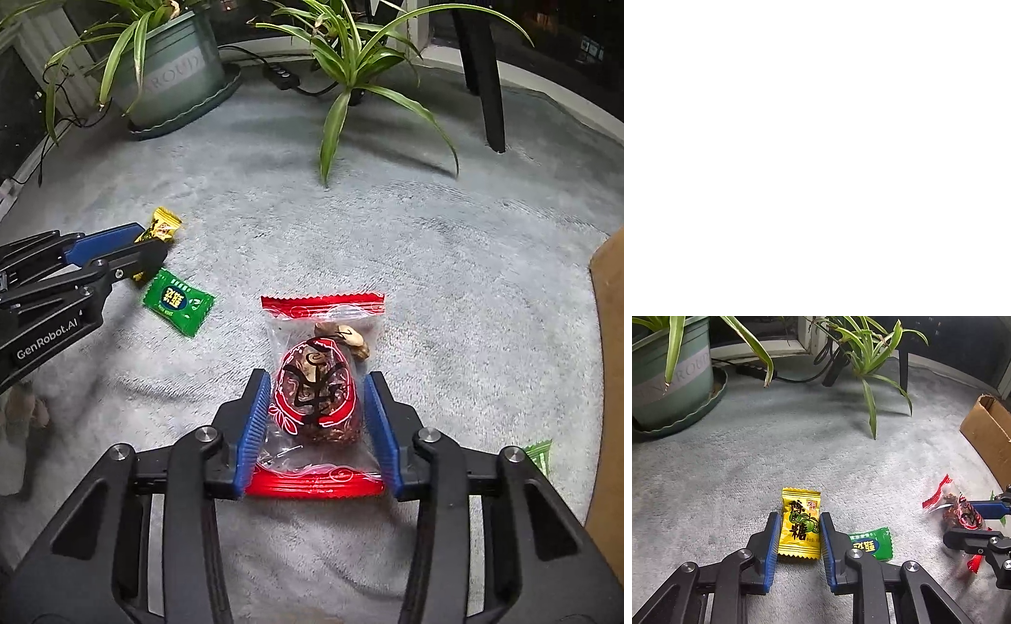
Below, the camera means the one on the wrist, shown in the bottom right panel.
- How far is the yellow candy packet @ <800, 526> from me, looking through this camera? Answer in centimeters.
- 11.9 cm
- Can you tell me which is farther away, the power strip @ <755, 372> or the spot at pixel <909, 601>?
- The power strip @ <755, 372>
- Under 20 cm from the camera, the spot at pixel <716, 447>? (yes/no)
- Yes
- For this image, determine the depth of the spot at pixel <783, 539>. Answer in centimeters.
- 11.4 cm
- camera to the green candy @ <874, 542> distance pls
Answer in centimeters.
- 12.6 cm
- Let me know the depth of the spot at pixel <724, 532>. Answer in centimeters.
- 11.8 cm
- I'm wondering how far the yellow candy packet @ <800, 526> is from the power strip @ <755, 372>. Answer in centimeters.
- 23.0 cm
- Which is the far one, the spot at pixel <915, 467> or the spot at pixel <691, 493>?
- The spot at pixel <915, 467>
